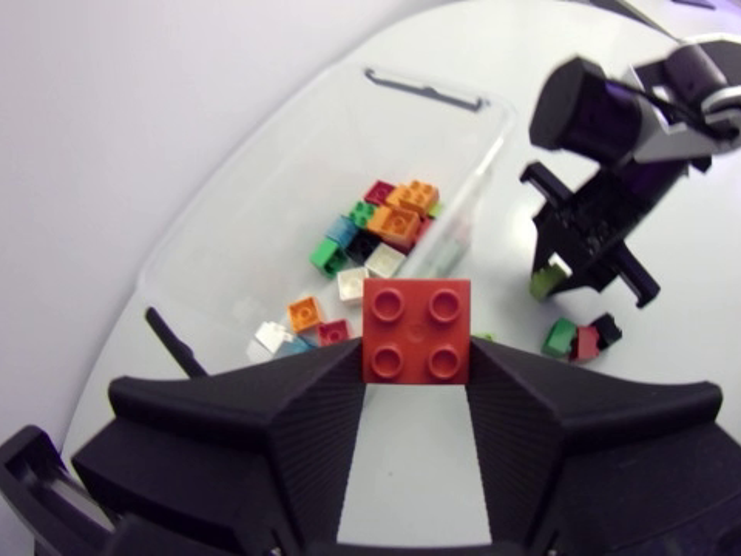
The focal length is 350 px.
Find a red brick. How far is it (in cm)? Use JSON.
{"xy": [417, 323], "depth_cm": 10.0}
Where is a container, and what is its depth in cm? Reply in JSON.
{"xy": [422, 90], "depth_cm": 28.1}
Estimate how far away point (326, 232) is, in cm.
37.9
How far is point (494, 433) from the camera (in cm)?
6.9
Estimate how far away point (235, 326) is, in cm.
30.8
